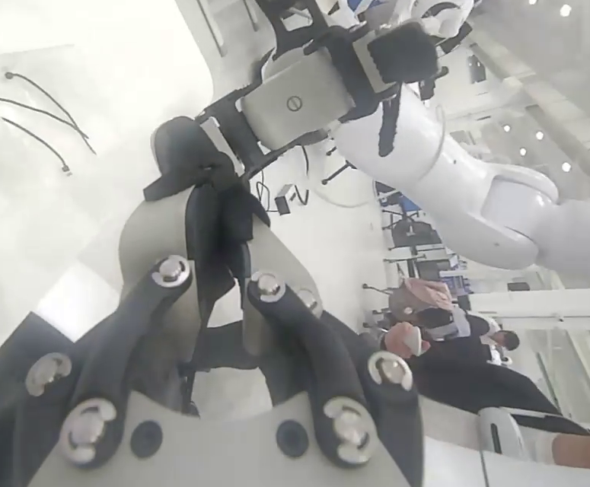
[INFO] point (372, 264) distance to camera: 4.90 m
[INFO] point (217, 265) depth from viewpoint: 0.12 m
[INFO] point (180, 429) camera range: 0.06 m
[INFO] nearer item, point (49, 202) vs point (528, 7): Point (49, 202)
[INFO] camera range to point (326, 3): 1.68 m
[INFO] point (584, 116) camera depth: 5.19 m
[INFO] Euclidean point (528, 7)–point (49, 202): 7.39 m
